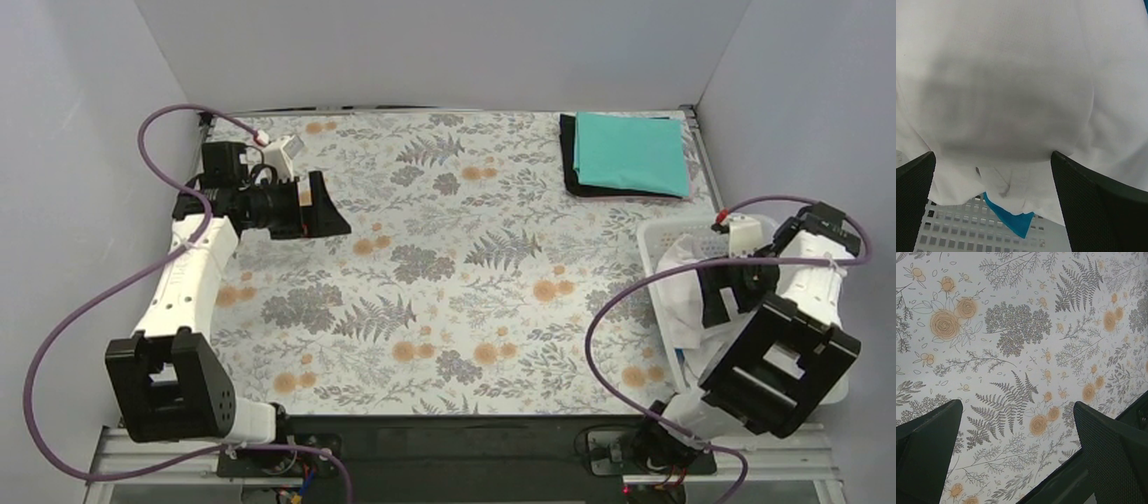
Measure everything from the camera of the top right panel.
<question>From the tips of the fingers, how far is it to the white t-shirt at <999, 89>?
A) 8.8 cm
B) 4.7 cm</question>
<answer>B</answer>
